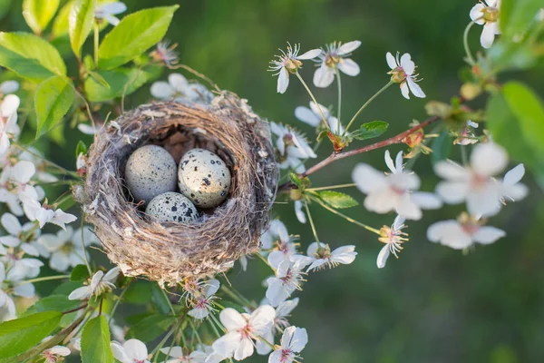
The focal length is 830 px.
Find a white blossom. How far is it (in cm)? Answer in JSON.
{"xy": [480, 181], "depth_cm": 26.2}
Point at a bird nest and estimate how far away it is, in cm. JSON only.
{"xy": [215, 224], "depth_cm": 37.1}
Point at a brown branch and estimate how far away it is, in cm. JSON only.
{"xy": [362, 151], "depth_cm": 33.1}
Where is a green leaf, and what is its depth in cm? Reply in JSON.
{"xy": [134, 35], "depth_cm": 36.6}
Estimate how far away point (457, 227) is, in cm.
28.3
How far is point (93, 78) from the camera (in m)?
0.369
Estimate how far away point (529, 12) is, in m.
0.280
